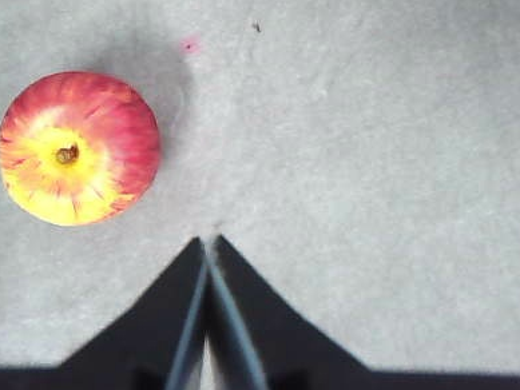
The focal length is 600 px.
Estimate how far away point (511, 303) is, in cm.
27.4
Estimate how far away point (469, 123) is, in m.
0.28
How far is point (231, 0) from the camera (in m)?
0.32
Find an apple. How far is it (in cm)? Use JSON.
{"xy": [80, 131], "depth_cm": 26.9}
